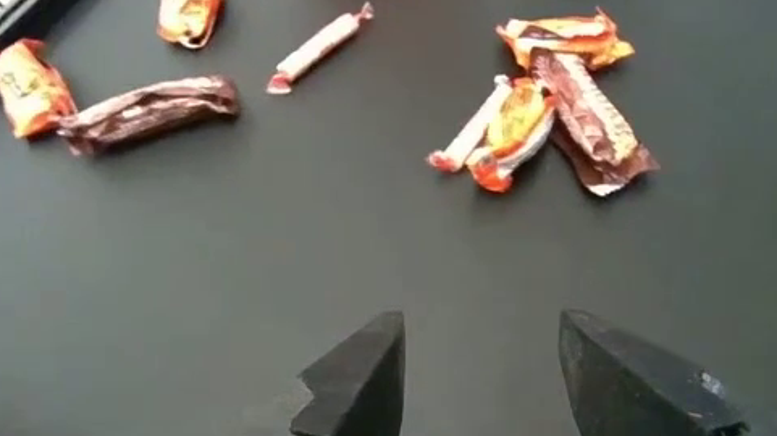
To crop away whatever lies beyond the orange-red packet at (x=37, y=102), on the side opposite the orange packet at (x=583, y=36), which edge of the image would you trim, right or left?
left
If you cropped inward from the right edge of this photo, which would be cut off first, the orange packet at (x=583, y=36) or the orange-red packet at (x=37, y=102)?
the orange packet
